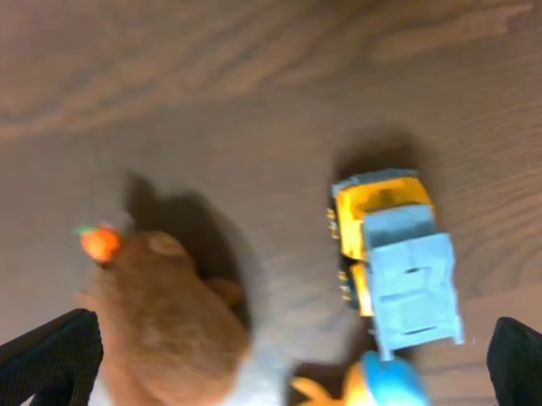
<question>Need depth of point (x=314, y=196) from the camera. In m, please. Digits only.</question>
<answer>0.287</answer>
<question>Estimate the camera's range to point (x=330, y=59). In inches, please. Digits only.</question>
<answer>11.1</answer>
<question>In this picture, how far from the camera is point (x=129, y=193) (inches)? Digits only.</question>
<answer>11.5</answer>
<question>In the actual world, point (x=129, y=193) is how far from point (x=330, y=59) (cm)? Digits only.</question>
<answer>17.0</answer>
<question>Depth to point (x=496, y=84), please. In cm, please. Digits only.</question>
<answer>27.8</answer>
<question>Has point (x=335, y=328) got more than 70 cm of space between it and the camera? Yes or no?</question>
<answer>No.</answer>
